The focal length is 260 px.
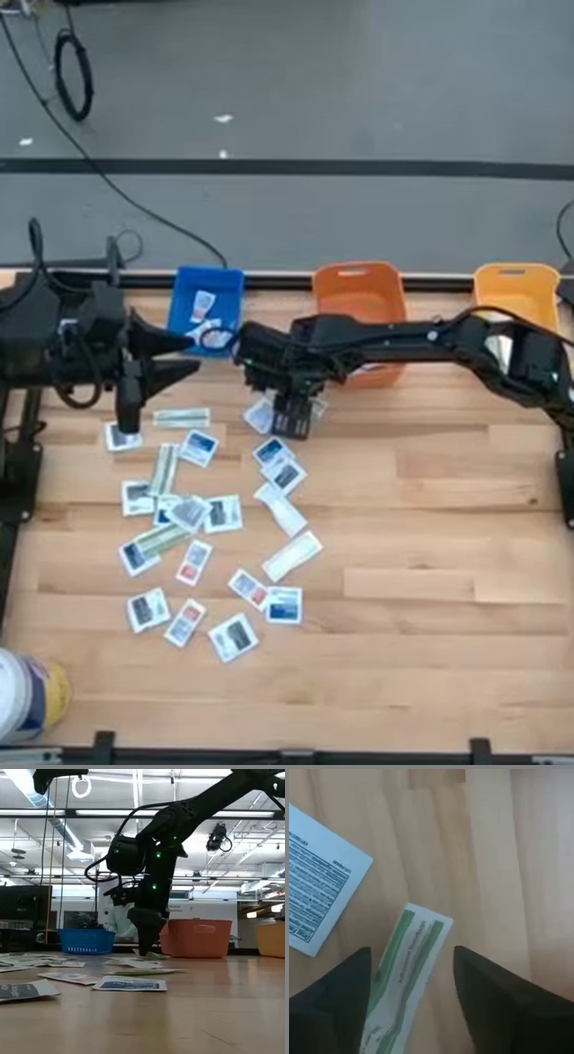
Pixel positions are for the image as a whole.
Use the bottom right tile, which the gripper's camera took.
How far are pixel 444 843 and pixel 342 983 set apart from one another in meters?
0.077

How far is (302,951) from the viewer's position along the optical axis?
0.101 m

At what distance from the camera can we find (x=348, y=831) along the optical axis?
4.02 inches

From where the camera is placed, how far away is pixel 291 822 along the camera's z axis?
0.306 ft

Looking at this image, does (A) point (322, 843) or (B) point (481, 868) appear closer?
(A) point (322, 843)

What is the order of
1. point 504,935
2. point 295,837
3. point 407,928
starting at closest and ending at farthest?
point 295,837 < point 407,928 < point 504,935

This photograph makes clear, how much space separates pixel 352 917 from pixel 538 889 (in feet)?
0.308

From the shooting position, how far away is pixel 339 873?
0.336 ft

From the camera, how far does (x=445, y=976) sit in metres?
0.127

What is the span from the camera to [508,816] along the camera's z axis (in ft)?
0.419

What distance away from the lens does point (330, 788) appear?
0.098 metres

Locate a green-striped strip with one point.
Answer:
[407, 963]

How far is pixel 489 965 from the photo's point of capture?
0.089 meters

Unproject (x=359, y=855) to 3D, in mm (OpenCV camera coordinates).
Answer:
(-30, -23, 105)

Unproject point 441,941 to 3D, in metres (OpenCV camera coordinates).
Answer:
(0.004, 0.014, 0.122)

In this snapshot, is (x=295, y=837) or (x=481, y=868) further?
(x=481, y=868)

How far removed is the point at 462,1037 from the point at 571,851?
11.0cm
